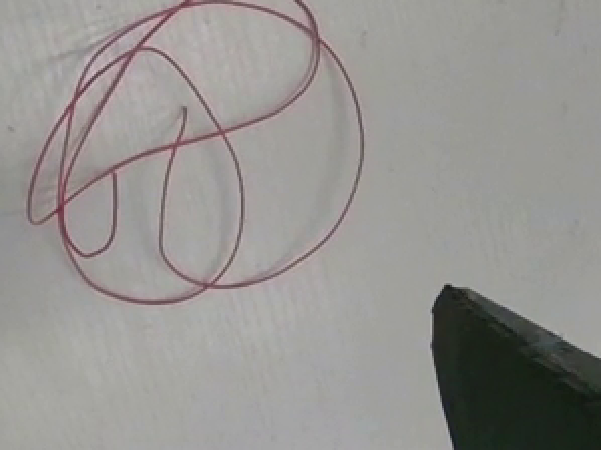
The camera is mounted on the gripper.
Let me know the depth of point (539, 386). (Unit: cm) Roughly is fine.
Approximately 11 cm.
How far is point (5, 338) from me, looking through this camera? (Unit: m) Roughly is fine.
Estimated at 0.31 m.
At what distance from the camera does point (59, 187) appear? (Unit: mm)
About 310 mm from the camera.
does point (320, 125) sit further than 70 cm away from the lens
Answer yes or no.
No
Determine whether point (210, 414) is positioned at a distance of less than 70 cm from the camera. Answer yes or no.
Yes
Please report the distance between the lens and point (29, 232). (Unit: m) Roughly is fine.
0.31 m or so.
